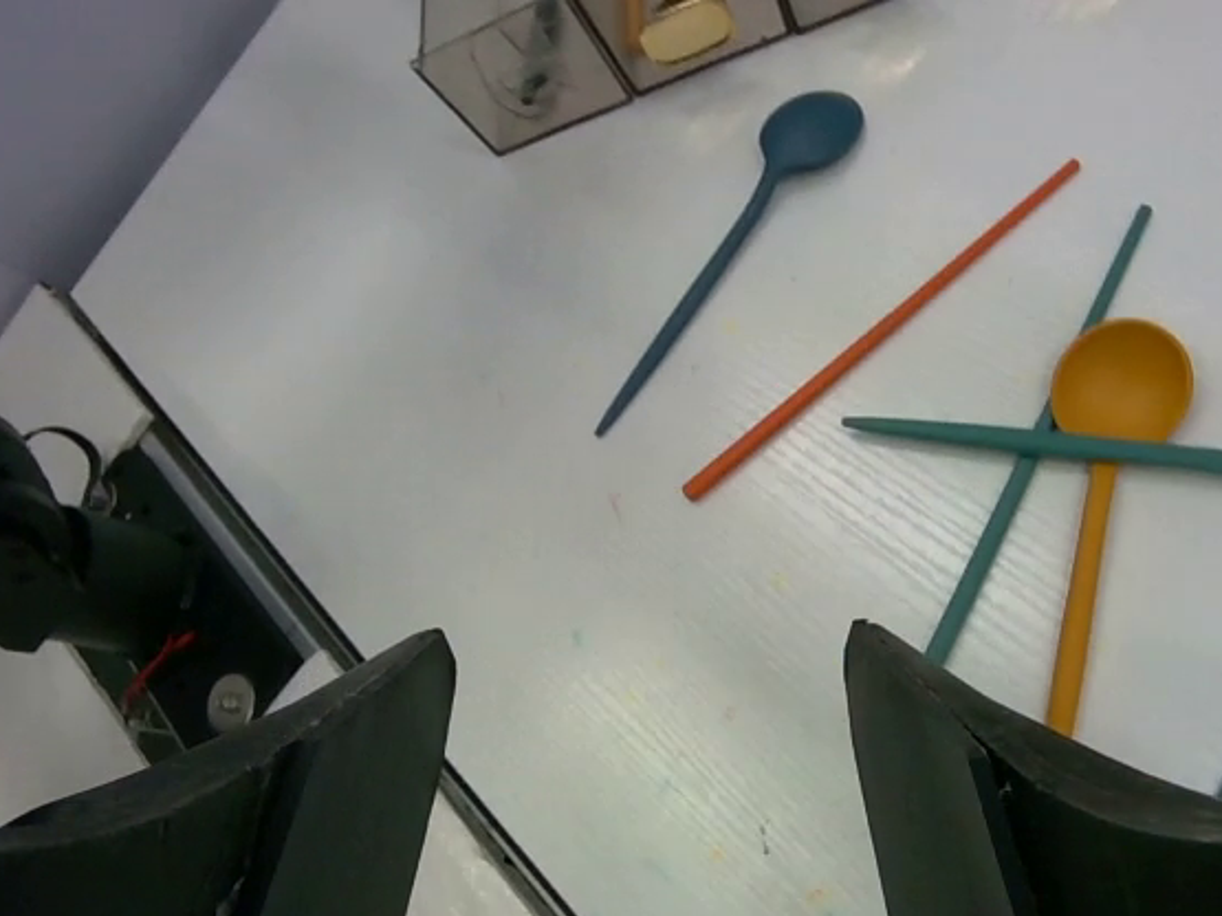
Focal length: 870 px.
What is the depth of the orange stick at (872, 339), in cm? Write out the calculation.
Actual size ≈ 18.7 cm
Edge pixels: (686, 496), (1079, 166)
Size in the image = √((1079 - 686)² + (496 - 166)²) = 513 px
Distance = focal length × actual size / size in the image = 870 × 18.7 / 513 = 31.7 cm
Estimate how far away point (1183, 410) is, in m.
0.270
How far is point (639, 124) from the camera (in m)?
0.403
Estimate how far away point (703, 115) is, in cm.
39.0
